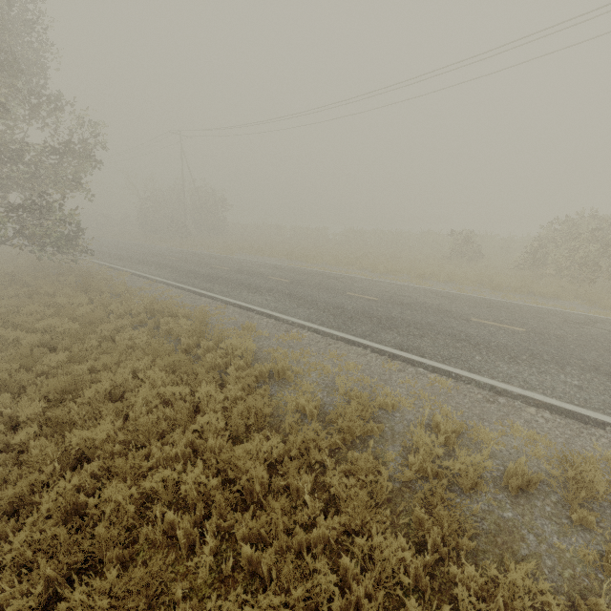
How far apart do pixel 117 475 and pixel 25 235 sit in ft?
57.4

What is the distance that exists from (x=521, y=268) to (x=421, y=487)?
18.0 m

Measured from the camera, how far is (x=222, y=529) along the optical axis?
4.12 meters

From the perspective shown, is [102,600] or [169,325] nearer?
[102,600]

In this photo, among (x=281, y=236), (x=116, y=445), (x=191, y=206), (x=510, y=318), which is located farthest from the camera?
(x=191, y=206)

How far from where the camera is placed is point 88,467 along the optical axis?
4805 mm

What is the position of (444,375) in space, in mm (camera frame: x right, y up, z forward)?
(3344, -1689, 7355)

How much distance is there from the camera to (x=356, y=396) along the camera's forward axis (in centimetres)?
652

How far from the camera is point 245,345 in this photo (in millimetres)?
7977

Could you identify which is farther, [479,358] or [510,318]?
[510,318]

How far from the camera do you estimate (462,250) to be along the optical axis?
21.1 meters

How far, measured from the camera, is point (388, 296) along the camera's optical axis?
507 inches

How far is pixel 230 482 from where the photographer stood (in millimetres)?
4848

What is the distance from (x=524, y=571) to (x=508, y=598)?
0.53 metres

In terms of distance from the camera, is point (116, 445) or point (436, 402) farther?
point (436, 402)

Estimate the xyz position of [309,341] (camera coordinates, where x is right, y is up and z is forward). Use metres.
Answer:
(0.13, -1.10, 9.37)

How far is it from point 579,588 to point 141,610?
4.79 meters

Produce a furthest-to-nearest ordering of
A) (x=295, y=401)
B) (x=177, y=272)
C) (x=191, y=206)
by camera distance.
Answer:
(x=191, y=206)
(x=177, y=272)
(x=295, y=401)

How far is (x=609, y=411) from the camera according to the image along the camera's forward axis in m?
5.86

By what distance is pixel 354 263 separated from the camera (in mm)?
21078

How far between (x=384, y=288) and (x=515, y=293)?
610 cm

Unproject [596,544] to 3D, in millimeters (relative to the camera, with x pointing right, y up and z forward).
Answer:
(3580, -2945, 3762)

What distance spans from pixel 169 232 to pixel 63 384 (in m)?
34.0
